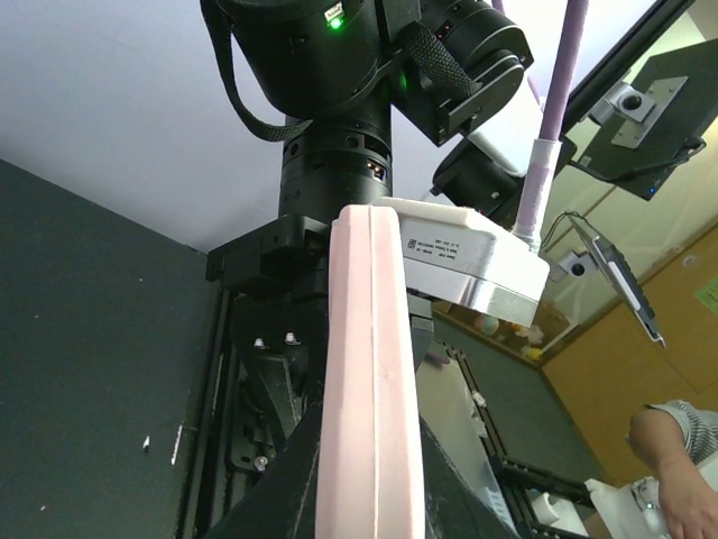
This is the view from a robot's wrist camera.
Query: Where along the depth axis is the surface at x=537, y=361, counting from the camera?
Result: approximately 149.9 inches
Query: I'm trying to figure out if the surface at x=598, y=511 or the surface at x=183, y=96 is closer to the camera. Which?
Result: the surface at x=183, y=96
Query: Which object has the greater depth, the surface at x=186, y=355 or the surface at x=684, y=394?
Result: the surface at x=684, y=394
Query: For the log: distance between the surface at x=183, y=96 and the surface at x=598, y=511?
Result: approximately 40.9 inches
Query: What's the camera's distance to the surface at x=292, y=53?
Result: approximately 6.3 inches
